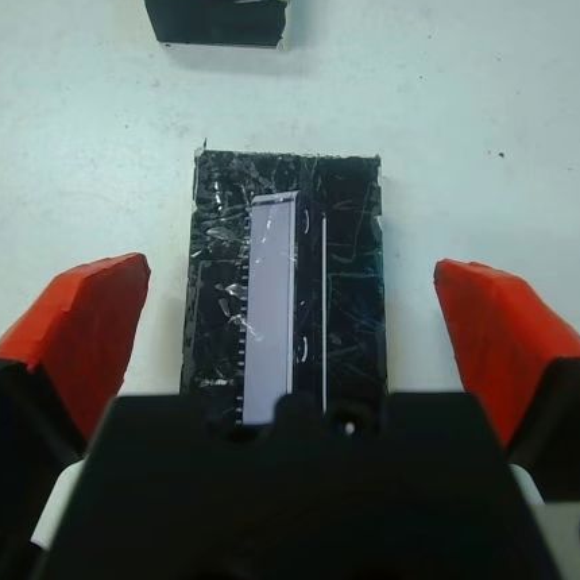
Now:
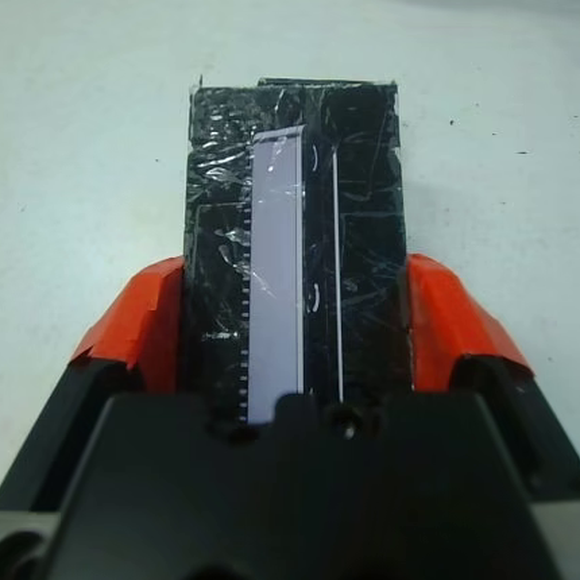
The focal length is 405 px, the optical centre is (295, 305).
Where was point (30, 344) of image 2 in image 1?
[2, 44]
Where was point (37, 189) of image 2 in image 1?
out of view
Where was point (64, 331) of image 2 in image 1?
[29, 32]
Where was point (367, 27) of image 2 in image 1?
out of view
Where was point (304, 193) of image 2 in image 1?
moved
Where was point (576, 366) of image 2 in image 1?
[447, 42]
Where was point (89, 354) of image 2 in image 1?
on the gripper
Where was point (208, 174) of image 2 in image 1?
moved
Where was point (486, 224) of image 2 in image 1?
out of view
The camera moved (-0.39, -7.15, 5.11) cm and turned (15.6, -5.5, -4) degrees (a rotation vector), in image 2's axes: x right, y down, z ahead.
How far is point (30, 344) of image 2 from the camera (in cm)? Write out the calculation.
Same point in image 1: (2, 44)
Lens distortion: small
Corrected for the turn = (2, 44) rotated by (-15.6, 5.5, 4) degrees = (100, 175)
Parallax in y = 175 - 344 = -169 px
Pixels from centre = 175 - 305 = -130 px
Depth = (focal length * move down - pixels from centre * move ahead) / parallax = (405 * (-7.15) - (-130) * 5.11) / (-169) = (-2895.75 - (-664.3)) / (-169) = -2231.45 / (-169) = 13.2 cm
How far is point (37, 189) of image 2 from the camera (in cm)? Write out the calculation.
Same point in image 1: out of view, so can't triangulate
Depth ~ 15.7 cm
